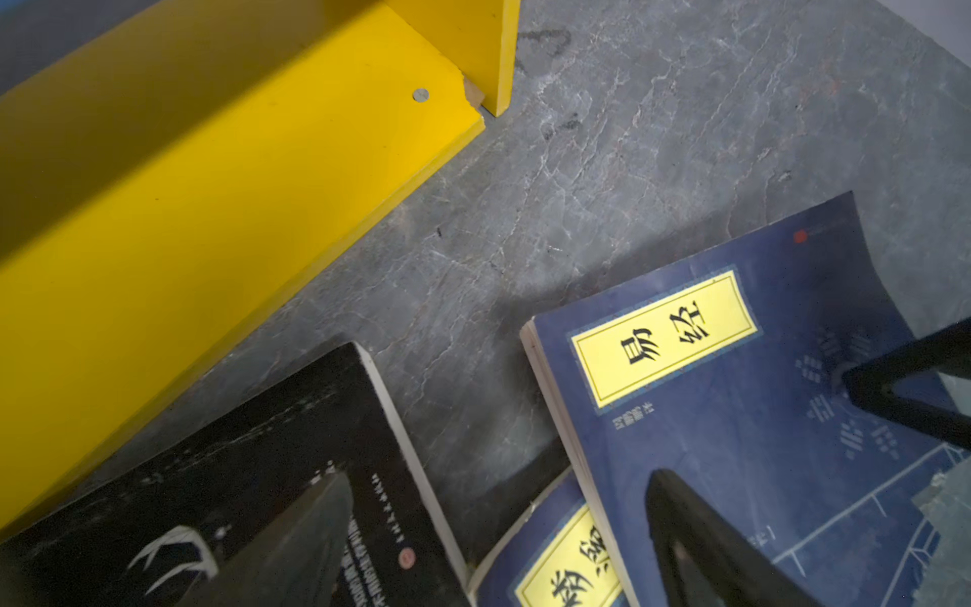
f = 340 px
Input: Seen from the wrist camera, if the arm fetches the navy book near (689, 367) and brings it back to the gripper's starting point, is the trip out a move to the left?
Output: no
Input: If the robot clears objects from right to left in the image, which does it pick first, the navy book near (689, 367) or the black book near (139, 540)?
Output: the navy book
Input: Which of the black book near (139, 540) or the navy book near (689, 367) leaves more empty space between itself and the bottom of the image?
Output: the navy book
